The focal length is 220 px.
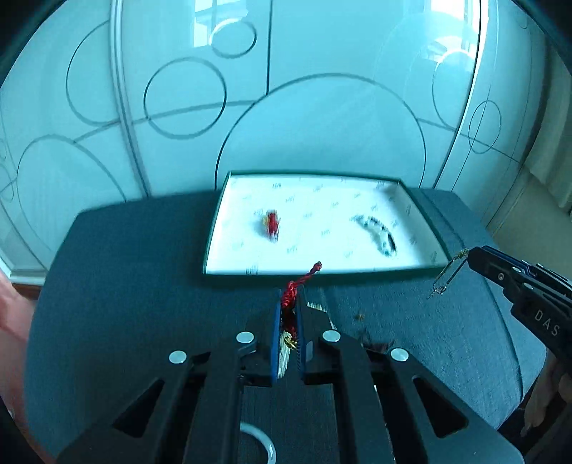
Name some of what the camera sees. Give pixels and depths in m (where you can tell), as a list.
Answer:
- red braided cord bracelet [292, 291]
- white-lined tray [229, 200]: 0.349 m
- chain [449, 273]
- black-and-white bracelet [377, 234]

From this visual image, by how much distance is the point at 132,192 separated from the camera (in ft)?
1.24

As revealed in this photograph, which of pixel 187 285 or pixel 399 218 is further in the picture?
pixel 399 218

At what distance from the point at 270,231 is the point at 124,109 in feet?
1.13

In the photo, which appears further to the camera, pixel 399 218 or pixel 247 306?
pixel 399 218

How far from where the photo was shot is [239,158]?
380mm

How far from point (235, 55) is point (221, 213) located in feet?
0.83

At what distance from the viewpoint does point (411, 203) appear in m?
0.35

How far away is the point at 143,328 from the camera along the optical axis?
0.20 meters

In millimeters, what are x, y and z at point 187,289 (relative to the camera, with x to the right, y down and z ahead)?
(-122, 59, 238)

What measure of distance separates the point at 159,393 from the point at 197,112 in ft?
1.25

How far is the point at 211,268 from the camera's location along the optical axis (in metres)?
0.25

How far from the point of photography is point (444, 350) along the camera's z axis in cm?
19.2

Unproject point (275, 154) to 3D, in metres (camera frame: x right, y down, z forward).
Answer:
(-0.026, -0.159, 0.385)

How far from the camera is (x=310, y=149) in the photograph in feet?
1.27

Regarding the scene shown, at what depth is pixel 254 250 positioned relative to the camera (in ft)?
0.93

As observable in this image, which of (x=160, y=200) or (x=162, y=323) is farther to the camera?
(x=160, y=200)

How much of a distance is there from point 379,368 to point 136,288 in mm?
284
